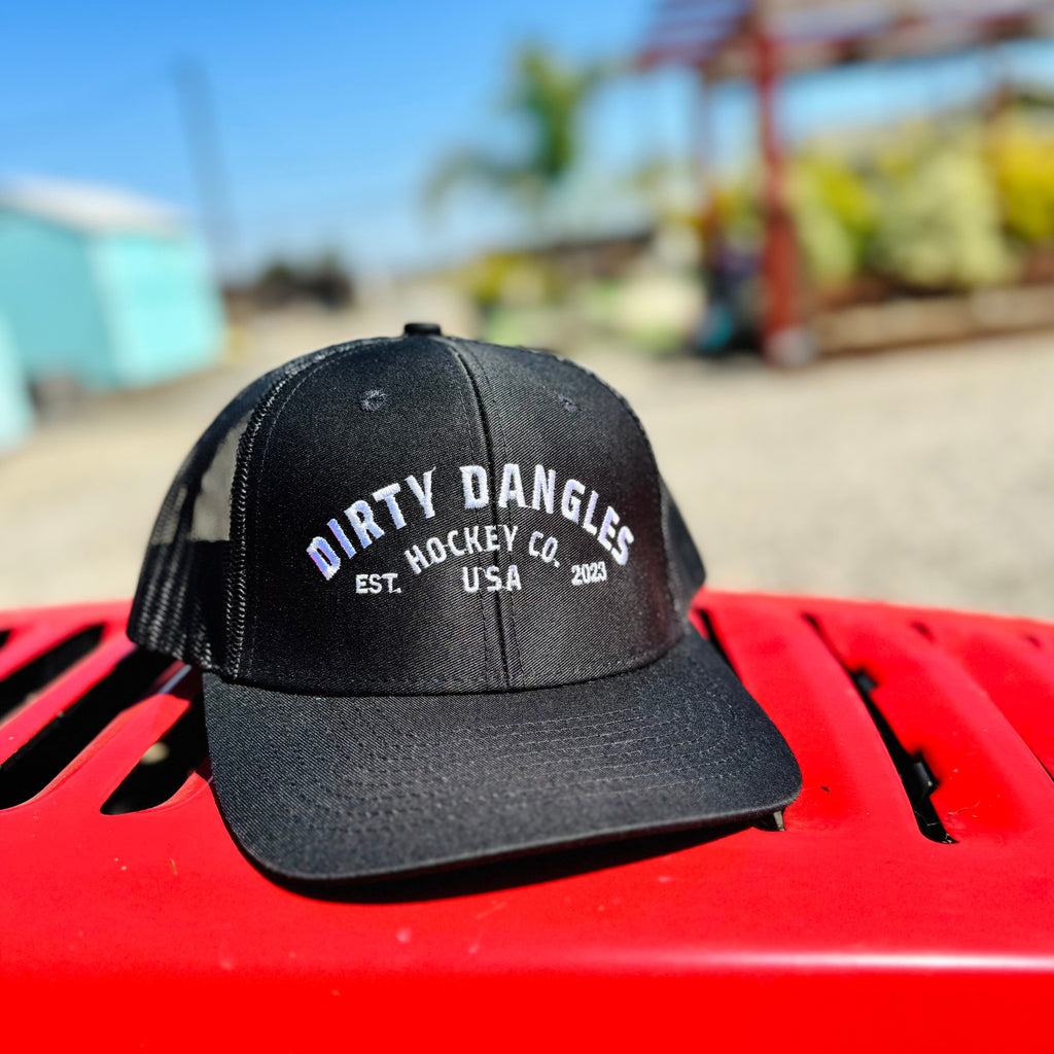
Hey, how wide's the black trucker hat @ (445, 616)? Roughly is fine. Write numbers in words.
eight inches

In the real world, how long is the curved brim @ (491, 770)? Roughly is fine. Write numbers in words.
seven inches

From this photo, how wide is the hat crown @ (444, 527)? Roughly is fine. Write numbers in words.
six inches

